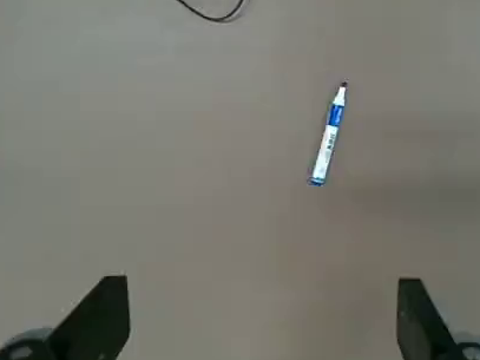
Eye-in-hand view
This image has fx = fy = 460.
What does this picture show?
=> A blue and white marker lies uncapped on a plain greyish-brown surface, with a piece of dark cable at the top edge and two black gripper fingers at the bottom corners.
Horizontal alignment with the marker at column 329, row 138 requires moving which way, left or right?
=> right
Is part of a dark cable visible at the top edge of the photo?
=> Yes, a curved piece of it.
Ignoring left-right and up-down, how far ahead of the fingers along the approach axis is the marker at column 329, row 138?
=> 43.4 cm
